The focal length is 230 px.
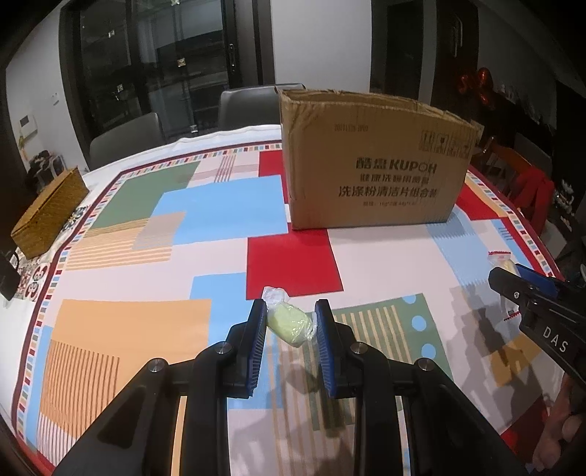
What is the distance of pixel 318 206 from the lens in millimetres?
245

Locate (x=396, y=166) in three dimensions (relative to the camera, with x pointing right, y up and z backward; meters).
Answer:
(0.112, 0.087, -0.209)

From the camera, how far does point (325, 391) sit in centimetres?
15.1

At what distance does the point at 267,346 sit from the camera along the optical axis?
0.593 ft

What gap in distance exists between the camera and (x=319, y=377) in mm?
160

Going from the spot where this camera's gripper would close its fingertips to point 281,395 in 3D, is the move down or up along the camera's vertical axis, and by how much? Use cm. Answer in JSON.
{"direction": "down", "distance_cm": 8.1}

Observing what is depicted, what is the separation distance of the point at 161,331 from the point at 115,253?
172 mm

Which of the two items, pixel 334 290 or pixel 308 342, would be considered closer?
pixel 308 342

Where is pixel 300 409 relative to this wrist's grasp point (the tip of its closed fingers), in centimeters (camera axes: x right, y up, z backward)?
(0.8, -8.9, -1.1)

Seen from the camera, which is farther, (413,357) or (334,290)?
(334,290)

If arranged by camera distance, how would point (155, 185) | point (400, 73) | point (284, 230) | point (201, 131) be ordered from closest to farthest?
point (284, 230)
point (155, 185)
point (201, 131)
point (400, 73)

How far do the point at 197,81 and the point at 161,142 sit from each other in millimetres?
2753

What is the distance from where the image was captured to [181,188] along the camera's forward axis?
372 mm

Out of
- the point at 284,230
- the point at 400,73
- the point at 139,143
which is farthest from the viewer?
the point at 400,73

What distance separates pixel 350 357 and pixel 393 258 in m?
0.197

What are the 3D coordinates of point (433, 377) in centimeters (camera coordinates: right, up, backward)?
(4.7, -4.3, -5.5)

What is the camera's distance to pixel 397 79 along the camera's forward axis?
7.288ft

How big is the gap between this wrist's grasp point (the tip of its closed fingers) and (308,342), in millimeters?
70

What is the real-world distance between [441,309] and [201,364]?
0.744ft

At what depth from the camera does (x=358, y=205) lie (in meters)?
0.246

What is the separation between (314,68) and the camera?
3.285 feet

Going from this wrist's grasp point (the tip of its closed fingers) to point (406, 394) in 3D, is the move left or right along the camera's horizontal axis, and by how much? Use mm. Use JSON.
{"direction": "right", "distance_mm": 40}

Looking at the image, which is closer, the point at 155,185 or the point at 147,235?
the point at 147,235

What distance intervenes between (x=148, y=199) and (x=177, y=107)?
1.303 meters

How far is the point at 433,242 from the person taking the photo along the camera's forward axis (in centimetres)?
25.5

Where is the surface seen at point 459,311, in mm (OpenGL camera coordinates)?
(181, -67, -185)

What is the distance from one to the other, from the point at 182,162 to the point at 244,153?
6.10 inches
